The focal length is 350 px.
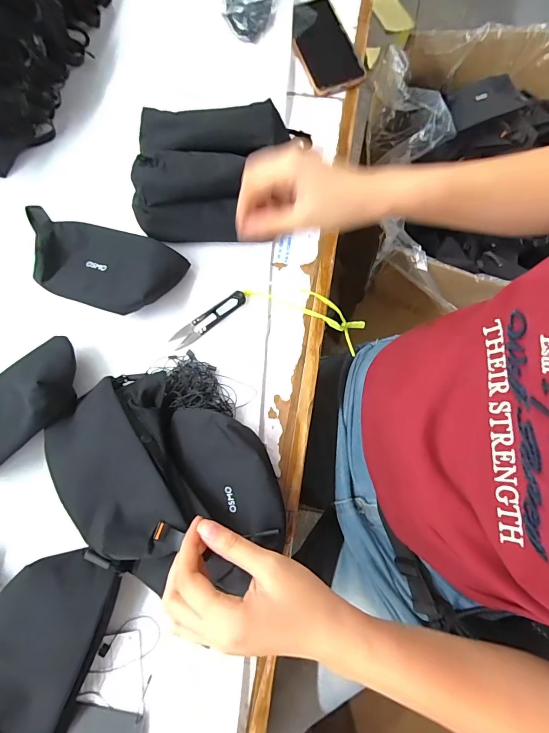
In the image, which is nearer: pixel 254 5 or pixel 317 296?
pixel 317 296

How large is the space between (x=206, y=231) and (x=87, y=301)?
0.161m

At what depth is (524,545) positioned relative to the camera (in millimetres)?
233

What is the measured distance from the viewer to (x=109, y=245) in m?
0.413

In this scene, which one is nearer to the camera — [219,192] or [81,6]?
[219,192]

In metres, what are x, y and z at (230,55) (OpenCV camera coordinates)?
(-0.069, -0.489, 0.549)

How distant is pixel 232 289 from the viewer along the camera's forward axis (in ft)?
1.381

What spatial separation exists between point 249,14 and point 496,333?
22.25 inches

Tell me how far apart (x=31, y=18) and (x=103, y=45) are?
134 mm

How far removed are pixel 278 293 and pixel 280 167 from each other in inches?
5.67

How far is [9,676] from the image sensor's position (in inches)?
12.36

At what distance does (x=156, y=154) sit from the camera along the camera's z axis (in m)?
0.379

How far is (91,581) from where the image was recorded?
0.333 meters

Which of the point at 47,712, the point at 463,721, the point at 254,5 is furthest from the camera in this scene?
the point at 254,5

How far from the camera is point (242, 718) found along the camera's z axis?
1.096ft

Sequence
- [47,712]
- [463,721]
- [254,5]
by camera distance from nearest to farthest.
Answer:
1. [463,721]
2. [47,712]
3. [254,5]

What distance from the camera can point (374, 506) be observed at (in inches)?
14.67

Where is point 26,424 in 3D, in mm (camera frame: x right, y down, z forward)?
(-241, 56, 338)

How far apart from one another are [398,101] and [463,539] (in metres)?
0.809

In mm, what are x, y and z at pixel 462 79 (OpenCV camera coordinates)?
(440, -672, 816)

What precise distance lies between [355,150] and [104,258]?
1.282 meters

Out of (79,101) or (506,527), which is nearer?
(506,527)

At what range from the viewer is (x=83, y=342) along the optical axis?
427mm
